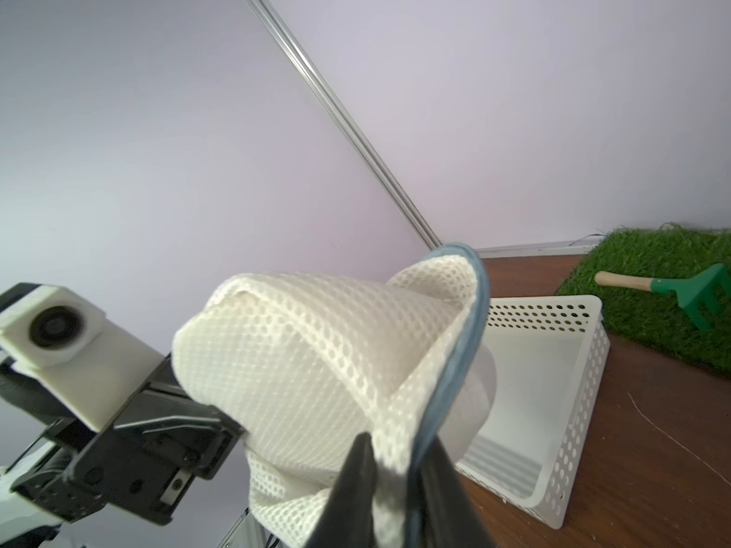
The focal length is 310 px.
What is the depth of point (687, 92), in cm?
35.2
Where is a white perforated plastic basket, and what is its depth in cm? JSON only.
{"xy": [546, 339], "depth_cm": 49.6}
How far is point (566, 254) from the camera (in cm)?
61.9
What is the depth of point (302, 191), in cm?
77.6
